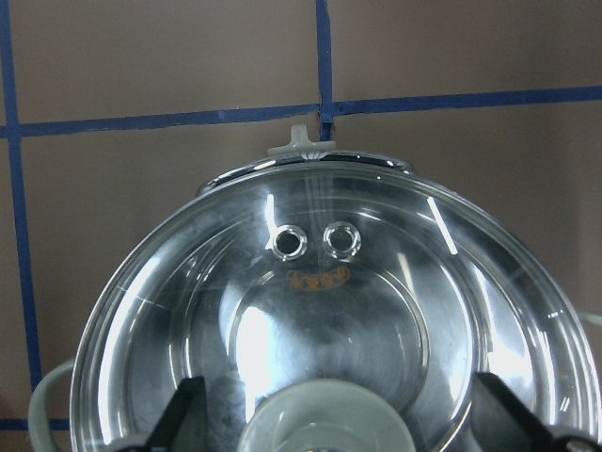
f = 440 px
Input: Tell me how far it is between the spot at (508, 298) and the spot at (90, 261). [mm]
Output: About 297 millimeters.
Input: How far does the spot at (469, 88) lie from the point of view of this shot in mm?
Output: About 315 millimeters.
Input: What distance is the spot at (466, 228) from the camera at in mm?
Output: About 200 millimeters.
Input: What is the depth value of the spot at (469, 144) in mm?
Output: About 317 millimeters.
